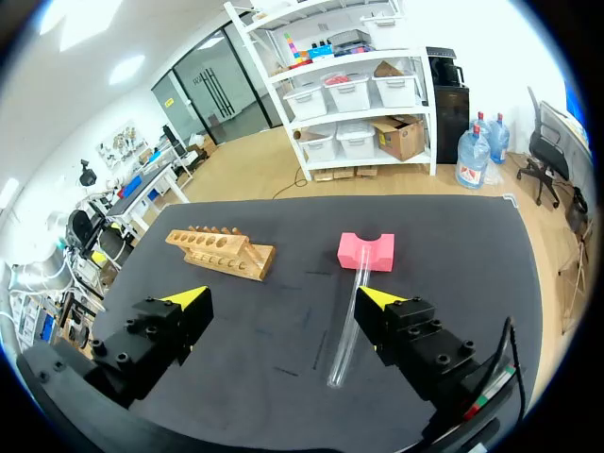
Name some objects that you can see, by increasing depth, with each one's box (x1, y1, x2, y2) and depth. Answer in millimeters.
1. pink foam block: [338, 233, 394, 272], 272 mm
2. wooden test tube rack: [165, 226, 276, 281], 298 mm
3. white plastic storage bin: [372, 75, 418, 108], 937 mm
4. white plastic storage bin: [325, 75, 371, 112], 1111 mm
5. white metal shelf: [290, 96, 430, 129], 1111 mm
6. cardboard box: [372, 115, 425, 161], 1165 mm
7. white plastic storage bin: [283, 83, 327, 120], 1264 mm
8. white plastic storage bin: [336, 121, 375, 159], 1362 mm
9. white metal shelf: [306, 147, 430, 170], 1411 mm
10. cardboard box: [356, 165, 378, 177], 1532 mm
11. white plastic storage bin: [299, 124, 338, 161], 1558 mm
12. cardboard box: [333, 167, 355, 179], 1679 mm

